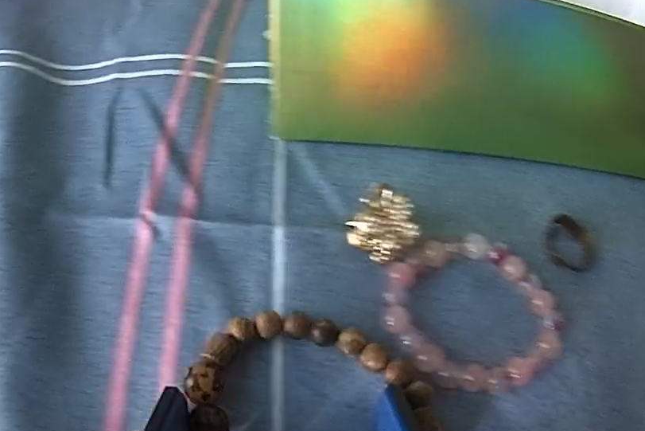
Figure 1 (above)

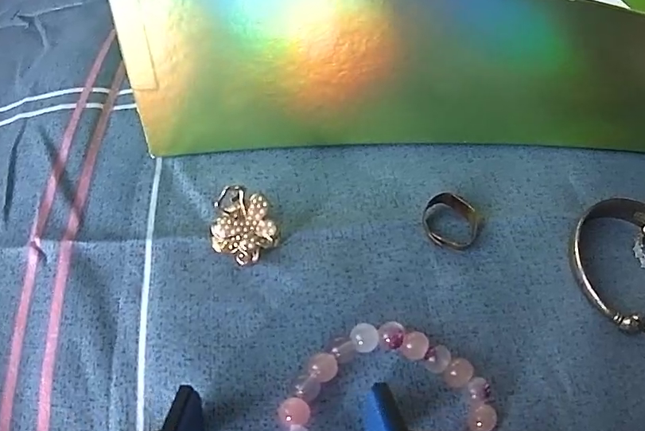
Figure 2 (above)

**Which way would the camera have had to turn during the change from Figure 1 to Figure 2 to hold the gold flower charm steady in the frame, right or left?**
left

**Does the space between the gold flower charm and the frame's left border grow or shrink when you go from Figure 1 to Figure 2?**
shrink

